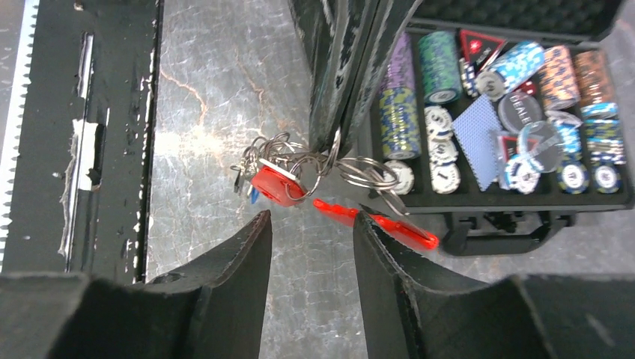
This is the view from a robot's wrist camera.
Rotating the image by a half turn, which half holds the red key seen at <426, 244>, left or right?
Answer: left
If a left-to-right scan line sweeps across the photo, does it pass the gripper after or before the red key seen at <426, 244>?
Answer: before
